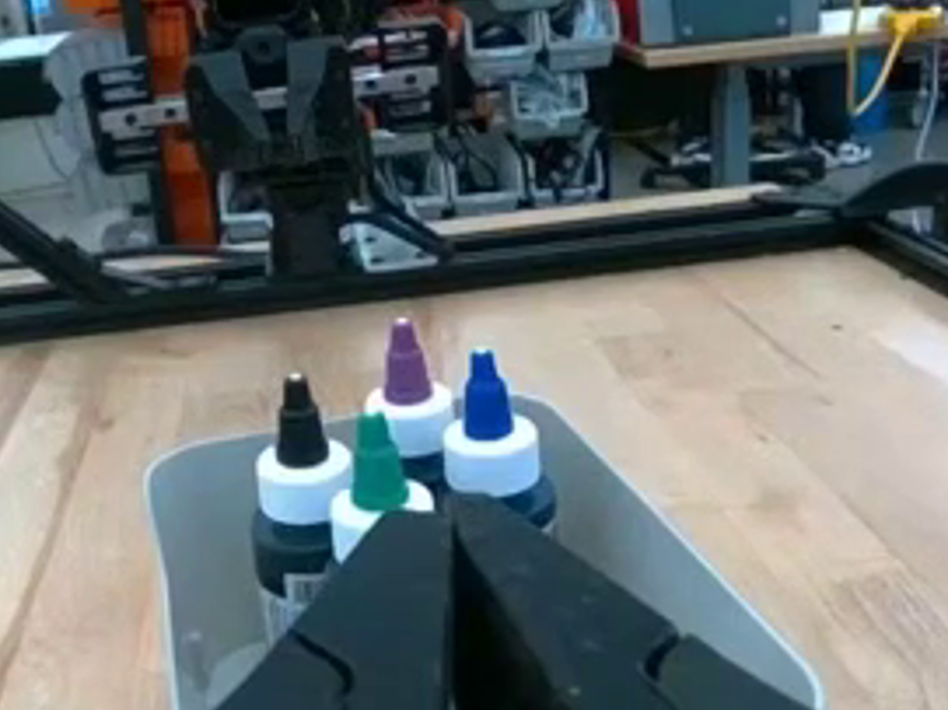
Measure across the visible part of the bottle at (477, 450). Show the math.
Actual size: about 2.8 cm
Edge pixels: (444, 460), (538, 432)
Size in the image = sqrt((538 - 444)^2 + (460 - 432)^2) = 98 px
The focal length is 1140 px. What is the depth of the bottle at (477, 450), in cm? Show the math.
Distance from the camera = focal length * actual size / size in the image = 1140 * 2.8 / 98 = 32.6 cm
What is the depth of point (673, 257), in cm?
75.3
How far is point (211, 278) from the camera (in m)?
0.77
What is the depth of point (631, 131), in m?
2.53
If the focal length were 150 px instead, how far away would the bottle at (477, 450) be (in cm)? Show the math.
Distance from the camera = focal length * actual size / size in the image = 150 * 2.8 / 98 = 4.3 cm
